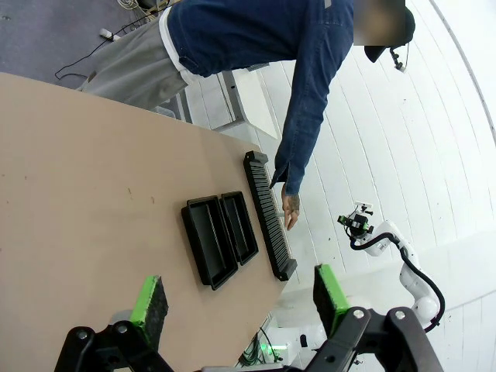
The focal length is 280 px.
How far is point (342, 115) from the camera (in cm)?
193.7
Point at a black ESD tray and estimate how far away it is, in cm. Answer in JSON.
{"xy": [202, 215], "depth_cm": 63.6}
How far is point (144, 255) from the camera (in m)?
0.428
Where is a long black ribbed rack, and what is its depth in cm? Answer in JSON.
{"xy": [283, 265], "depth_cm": 100.8}
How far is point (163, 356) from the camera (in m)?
0.383
